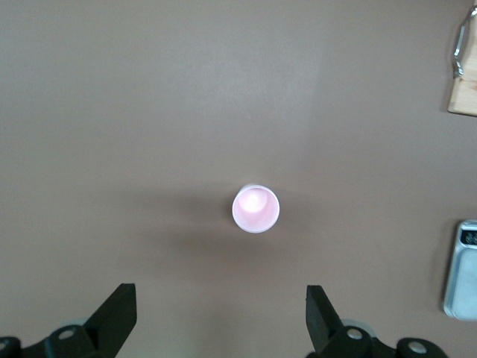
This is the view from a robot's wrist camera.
Please report the left/right offset of the pink cup from the gripper.

right: 3.8cm

What's the remaining forward stroke to the pink cup?

38.1cm

